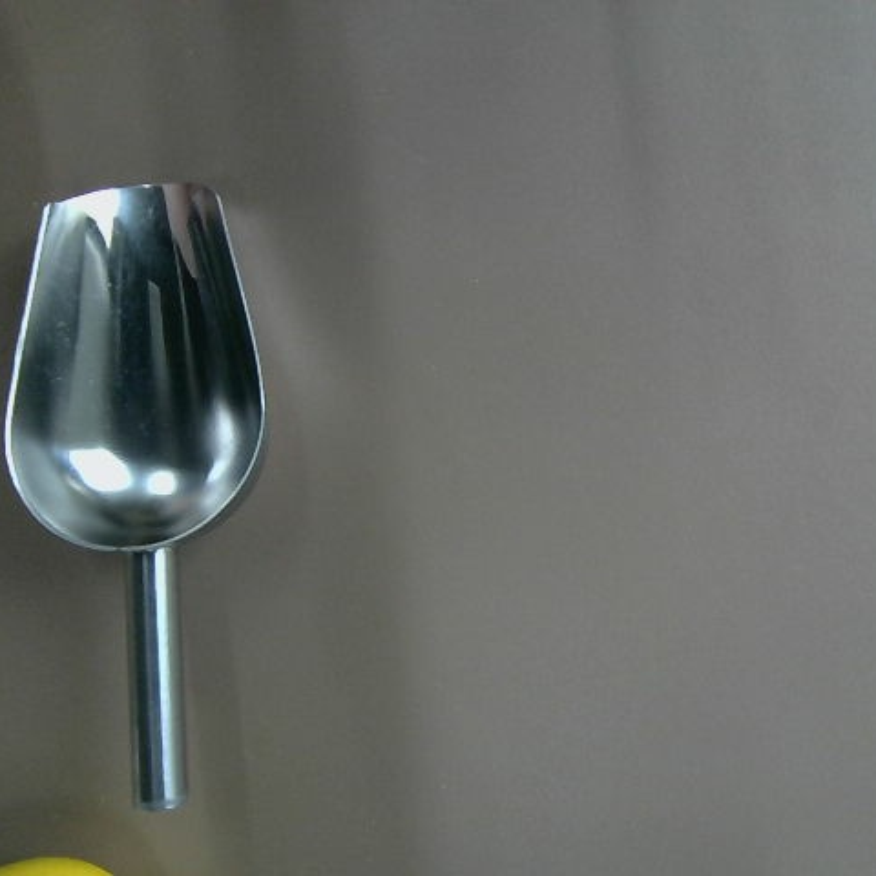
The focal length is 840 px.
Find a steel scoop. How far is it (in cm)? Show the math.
Pixel: (137, 365)
Opposite edges: (10, 474), (230, 505)
Span in the image = sqrt((230 - 10)^2 + (505 - 474)^2) = 222 px
Real span ≈ 8.1 cm
Depth = focal length * real span / span in the image = 840 * 8.1 / 222 = 30.6 cm
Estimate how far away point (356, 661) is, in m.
0.357
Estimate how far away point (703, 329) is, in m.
0.348
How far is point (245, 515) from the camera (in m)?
0.354
